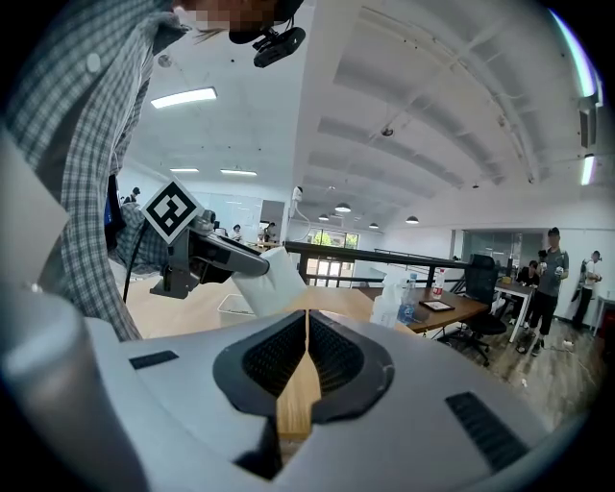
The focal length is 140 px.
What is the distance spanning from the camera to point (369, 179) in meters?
4.794

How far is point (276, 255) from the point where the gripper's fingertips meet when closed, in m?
0.133

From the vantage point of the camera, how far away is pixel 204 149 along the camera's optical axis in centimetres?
388.5

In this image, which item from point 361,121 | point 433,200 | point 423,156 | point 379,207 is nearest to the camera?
point 361,121

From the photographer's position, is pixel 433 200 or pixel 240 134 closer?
pixel 240 134

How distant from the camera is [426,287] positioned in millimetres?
1170

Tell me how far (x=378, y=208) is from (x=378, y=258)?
19.990 ft

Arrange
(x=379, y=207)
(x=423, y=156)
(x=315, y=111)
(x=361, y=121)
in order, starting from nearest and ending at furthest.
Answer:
(x=315, y=111)
(x=361, y=121)
(x=423, y=156)
(x=379, y=207)

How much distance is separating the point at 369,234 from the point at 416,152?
4023 millimetres

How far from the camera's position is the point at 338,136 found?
3.144 metres

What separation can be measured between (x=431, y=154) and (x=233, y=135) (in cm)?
548.1

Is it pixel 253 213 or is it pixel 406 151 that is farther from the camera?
pixel 253 213

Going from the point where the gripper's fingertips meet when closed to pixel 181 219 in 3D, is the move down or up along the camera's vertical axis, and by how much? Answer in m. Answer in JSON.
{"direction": "up", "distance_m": 0.080}

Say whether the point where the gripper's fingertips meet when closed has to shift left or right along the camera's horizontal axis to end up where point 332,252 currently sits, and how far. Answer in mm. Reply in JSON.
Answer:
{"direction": "right", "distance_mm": 191}

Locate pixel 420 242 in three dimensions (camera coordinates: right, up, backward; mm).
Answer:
(4362, -13, -4867)

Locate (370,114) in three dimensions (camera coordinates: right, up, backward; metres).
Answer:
(1.274, 2.630, -2.292)

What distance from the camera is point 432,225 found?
4490 millimetres

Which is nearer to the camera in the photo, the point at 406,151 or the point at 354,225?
the point at 406,151

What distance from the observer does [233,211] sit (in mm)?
4976

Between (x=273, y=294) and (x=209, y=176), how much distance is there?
662.6 centimetres

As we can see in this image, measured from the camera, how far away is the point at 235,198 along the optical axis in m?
5.011

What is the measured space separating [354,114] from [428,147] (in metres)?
2.086

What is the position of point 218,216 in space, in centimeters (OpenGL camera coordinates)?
(-335.6, 95.8, -489.1)

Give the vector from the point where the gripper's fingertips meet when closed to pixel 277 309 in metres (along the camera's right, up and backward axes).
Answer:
(-0.042, -0.054, -0.108)

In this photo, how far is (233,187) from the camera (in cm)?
501.4

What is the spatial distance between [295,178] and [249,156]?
3064 mm

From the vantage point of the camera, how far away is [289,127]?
303.8cm
